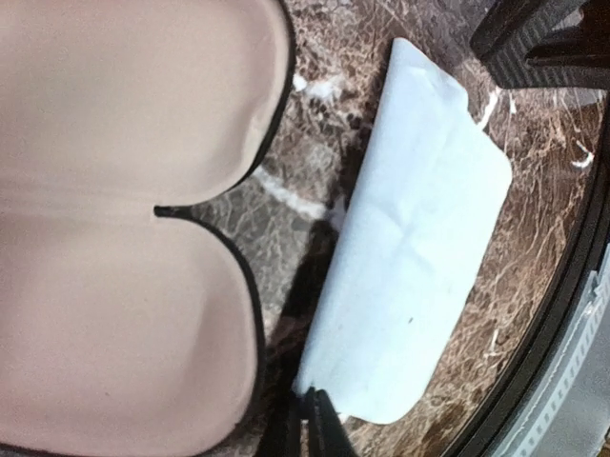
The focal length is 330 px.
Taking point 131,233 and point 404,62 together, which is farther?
point 404,62

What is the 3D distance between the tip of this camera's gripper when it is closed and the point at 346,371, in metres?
0.02

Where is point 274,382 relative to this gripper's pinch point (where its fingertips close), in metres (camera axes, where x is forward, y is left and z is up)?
(0.008, 0.010, 0.004)

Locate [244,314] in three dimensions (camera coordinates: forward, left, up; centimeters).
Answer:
(6.8, 1.1, -1.8)

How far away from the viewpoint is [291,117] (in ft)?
0.32

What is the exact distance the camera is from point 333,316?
10.2 cm

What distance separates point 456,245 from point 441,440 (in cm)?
10.2

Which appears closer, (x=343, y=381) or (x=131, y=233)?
(x=131, y=233)

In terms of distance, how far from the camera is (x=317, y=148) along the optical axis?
0.10 meters

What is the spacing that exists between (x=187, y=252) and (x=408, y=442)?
0.427ft

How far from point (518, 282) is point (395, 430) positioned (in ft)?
0.33

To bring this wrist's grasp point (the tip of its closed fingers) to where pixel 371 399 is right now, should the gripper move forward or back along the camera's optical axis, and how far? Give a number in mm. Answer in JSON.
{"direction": "forward", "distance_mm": 20}

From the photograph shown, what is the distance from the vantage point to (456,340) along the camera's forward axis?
5.06 inches

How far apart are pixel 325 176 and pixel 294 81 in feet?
0.11

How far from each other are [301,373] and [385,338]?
35 millimetres

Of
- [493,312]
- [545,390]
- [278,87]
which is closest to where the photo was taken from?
[278,87]

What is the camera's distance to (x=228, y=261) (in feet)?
0.25

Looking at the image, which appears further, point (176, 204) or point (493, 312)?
point (493, 312)

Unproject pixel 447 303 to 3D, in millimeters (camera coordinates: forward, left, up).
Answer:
(123, -62, -30)

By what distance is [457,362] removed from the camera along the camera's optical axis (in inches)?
5.13

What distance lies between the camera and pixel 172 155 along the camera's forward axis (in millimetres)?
71

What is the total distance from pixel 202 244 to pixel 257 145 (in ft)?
0.09

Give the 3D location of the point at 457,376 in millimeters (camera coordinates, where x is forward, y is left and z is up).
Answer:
(131, -75, -69)

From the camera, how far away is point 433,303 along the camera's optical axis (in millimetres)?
120

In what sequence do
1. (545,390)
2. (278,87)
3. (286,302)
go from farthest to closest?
1. (545,390)
2. (286,302)
3. (278,87)

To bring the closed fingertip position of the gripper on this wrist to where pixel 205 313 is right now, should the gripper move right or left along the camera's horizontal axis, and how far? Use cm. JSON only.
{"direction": "left", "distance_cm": 2.2}

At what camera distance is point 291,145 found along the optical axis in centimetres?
9.9
